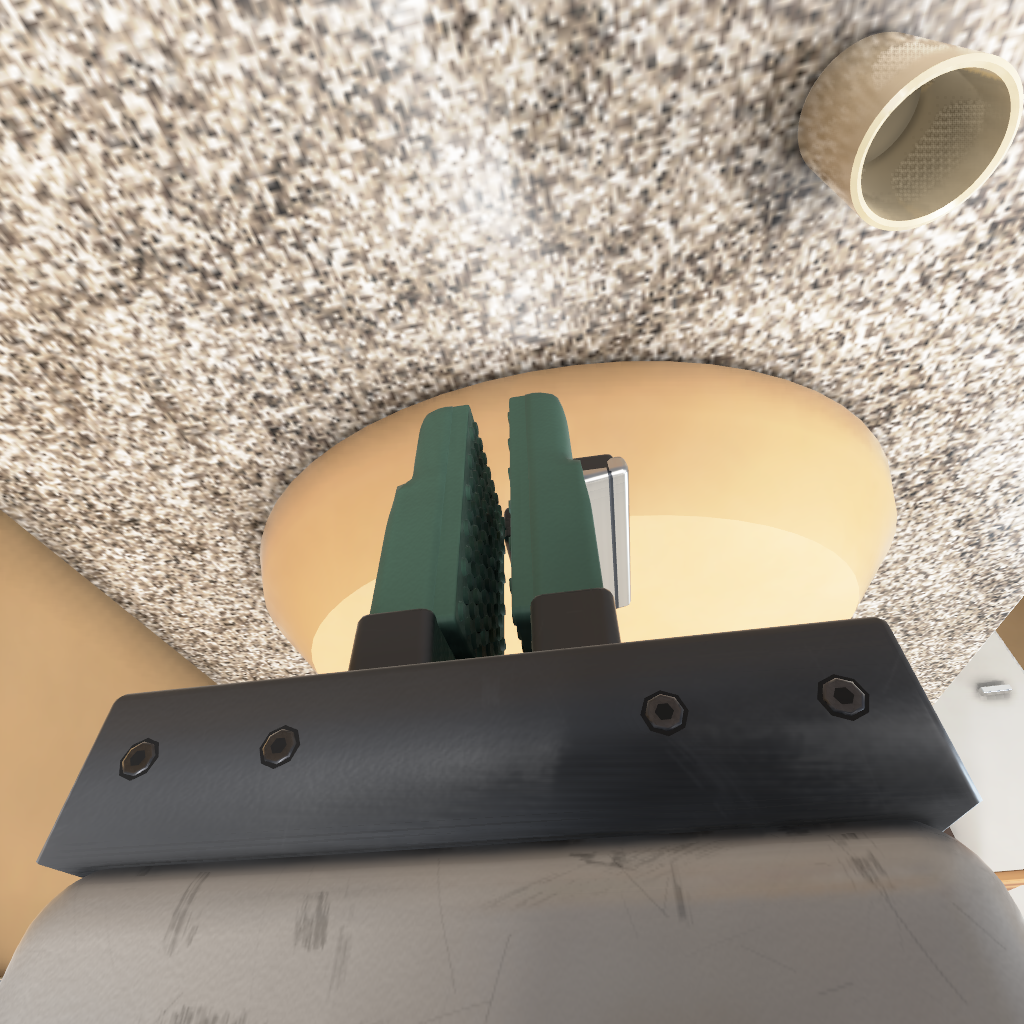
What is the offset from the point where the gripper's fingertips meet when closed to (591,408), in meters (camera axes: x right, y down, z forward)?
(0.048, -0.051, 0.207)

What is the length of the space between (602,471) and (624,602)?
0.056 meters

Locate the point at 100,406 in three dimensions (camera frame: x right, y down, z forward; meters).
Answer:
(-0.265, -0.068, 0.370)

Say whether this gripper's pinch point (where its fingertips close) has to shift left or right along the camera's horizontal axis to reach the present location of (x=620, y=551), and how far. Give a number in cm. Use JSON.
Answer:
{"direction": "right", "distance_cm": 3.1}

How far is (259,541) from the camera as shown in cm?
47.3

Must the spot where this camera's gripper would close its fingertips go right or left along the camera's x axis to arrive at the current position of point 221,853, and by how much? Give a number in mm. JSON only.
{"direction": "left", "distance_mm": 29}

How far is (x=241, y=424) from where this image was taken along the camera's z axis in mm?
385

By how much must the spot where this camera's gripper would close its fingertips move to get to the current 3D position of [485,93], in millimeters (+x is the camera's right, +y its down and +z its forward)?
(-11, -177, 127)

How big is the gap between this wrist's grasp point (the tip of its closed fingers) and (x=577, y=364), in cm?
24.9

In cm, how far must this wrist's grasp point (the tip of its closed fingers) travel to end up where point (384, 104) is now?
22.2

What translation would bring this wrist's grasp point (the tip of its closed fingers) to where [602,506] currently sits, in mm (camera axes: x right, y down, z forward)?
(24, 9, 13)

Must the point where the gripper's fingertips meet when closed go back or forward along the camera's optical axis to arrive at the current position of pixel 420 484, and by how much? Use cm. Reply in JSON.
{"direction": "back", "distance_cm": 2.9}

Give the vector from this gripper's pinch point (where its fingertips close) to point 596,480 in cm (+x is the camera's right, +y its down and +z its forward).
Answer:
(2.1, 0.3, 0.6)

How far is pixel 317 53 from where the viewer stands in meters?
0.245

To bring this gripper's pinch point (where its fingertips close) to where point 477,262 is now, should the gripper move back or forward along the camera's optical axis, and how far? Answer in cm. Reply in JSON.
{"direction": "forward", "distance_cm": 18.2}

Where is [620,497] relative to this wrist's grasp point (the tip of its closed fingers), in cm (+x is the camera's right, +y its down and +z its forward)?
(2.8, 0.7, 1.2)

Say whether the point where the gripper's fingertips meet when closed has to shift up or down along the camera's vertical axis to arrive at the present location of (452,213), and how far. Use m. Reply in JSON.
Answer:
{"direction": "up", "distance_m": 0.142}

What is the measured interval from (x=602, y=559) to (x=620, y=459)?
33mm

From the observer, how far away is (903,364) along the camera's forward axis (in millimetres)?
373
